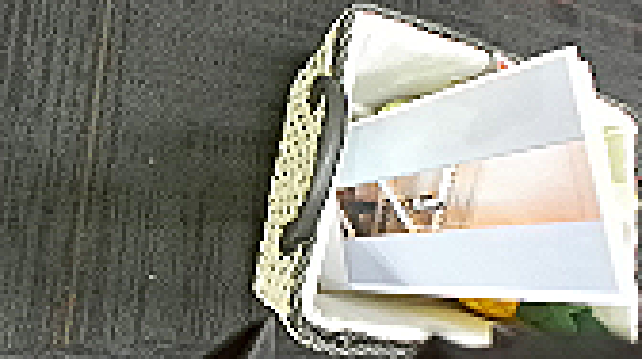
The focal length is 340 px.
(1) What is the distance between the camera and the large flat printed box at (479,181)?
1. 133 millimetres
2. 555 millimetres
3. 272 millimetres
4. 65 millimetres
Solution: 3
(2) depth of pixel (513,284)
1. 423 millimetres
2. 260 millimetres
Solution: 2
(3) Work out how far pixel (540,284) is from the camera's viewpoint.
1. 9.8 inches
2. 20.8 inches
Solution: 1
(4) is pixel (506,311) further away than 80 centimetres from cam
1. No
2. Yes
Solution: 1
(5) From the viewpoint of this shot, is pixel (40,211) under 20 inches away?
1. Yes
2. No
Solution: 1
